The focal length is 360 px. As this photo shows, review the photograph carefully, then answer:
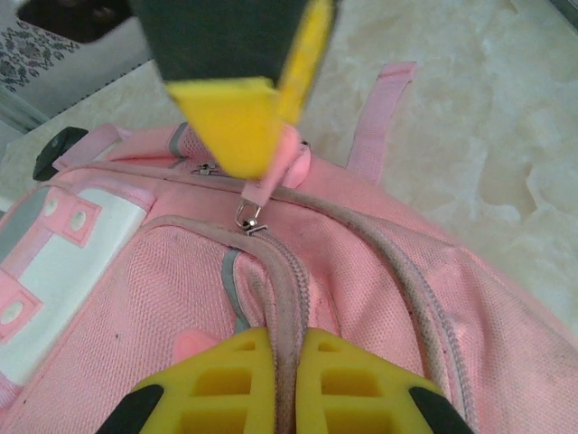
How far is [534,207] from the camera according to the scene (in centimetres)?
18.7

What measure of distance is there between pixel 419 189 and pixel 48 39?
23.47 inches

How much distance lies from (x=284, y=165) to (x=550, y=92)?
0.606 ft

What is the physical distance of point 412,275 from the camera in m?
0.103

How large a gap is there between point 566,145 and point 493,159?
3.6 cm

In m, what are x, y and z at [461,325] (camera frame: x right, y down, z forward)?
(0.053, 0.031, 0.104)

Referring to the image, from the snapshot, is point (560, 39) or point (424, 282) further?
point (560, 39)

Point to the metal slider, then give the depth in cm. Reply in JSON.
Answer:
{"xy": [247, 218], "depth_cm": 14.6}

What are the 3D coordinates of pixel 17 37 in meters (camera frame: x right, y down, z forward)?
(-0.397, -0.273, 0.526)

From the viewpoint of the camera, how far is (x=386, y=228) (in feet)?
0.408

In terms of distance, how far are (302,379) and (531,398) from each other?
2.74 inches

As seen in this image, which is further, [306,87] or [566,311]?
[566,311]

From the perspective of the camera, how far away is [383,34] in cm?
30.0

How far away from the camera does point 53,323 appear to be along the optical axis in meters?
0.169

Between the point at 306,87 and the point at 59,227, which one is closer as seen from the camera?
the point at 306,87

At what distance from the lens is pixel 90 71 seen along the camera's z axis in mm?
580

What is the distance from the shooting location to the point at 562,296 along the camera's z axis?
16.5 centimetres

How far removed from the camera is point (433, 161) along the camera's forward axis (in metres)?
0.226
